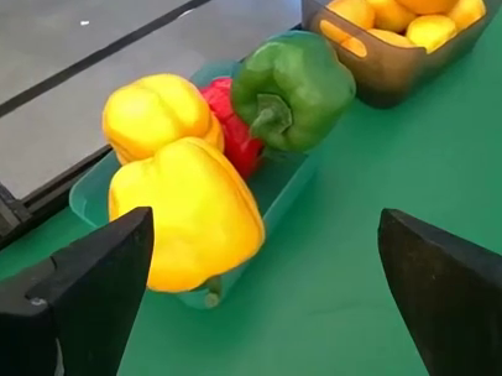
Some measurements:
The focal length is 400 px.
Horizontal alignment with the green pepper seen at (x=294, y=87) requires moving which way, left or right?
right
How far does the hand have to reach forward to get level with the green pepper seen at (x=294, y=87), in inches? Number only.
5.9
